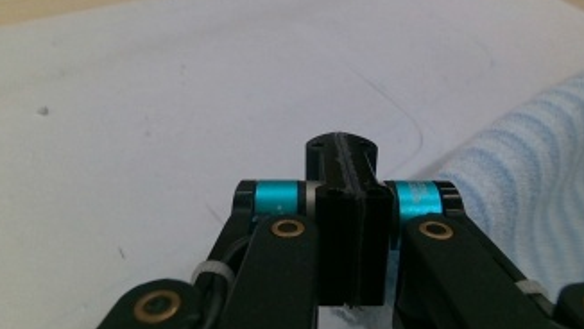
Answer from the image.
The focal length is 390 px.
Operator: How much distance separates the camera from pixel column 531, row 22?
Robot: 38.1 cm.
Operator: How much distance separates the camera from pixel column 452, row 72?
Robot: 30.1 cm.
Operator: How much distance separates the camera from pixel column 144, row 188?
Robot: 19.3 cm.
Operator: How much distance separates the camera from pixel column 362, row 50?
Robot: 30.0 cm.
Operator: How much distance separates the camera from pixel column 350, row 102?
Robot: 25.8 cm.
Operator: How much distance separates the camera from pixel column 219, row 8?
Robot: 31.0 cm.
